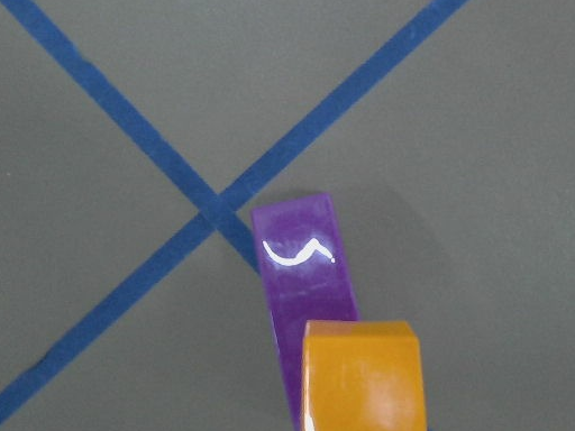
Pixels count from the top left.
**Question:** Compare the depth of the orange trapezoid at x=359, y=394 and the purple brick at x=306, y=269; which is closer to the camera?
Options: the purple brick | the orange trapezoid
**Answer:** the orange trapezoid

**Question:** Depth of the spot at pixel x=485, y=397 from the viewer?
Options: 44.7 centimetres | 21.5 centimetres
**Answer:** 21.5 centimetres

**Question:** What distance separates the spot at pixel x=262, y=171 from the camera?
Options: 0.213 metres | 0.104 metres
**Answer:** 0.213 metres

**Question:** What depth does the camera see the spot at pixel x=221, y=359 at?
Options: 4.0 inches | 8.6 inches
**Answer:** 8.6 inches

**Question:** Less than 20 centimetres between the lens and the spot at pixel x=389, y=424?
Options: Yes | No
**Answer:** Yes

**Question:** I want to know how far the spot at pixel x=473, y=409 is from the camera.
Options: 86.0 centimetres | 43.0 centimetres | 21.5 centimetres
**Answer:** 21.5 centimetres

